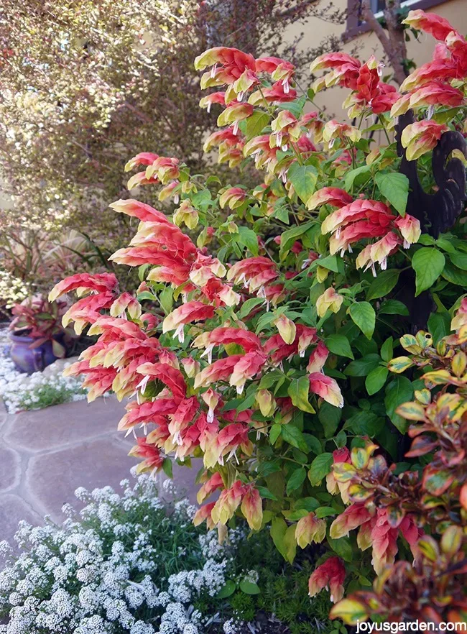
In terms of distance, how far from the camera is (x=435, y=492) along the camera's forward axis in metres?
0.61

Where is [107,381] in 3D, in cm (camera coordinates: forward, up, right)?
(128, -16, -32)

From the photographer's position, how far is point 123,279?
385cm

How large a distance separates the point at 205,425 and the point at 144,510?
35.1 inches

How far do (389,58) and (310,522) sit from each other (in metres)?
2.76

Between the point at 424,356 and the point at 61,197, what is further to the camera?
the point at 61,197

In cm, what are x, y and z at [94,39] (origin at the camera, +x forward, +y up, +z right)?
(328, 181, -91)

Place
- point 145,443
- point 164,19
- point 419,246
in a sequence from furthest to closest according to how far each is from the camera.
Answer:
1. point 164,19
2. point 145,443
3. point 419,246

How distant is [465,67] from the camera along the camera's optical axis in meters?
1.04

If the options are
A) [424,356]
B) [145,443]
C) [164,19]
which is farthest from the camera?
[164,19]

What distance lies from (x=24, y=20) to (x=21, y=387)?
95.6 inches

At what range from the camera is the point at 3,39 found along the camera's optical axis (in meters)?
3.34

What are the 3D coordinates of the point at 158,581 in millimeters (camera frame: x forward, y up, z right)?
(1616, -853, -242)

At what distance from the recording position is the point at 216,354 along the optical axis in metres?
1.42

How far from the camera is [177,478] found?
2.36m

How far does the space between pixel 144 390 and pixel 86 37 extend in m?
2.98

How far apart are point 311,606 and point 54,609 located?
74cm

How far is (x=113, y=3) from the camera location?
3154 millimetres

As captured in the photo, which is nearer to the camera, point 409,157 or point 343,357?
point 409,157

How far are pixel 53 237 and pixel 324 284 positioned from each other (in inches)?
134

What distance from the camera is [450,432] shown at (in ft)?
2.23

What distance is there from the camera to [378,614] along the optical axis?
545 millimetres

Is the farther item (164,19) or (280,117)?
(164,19)
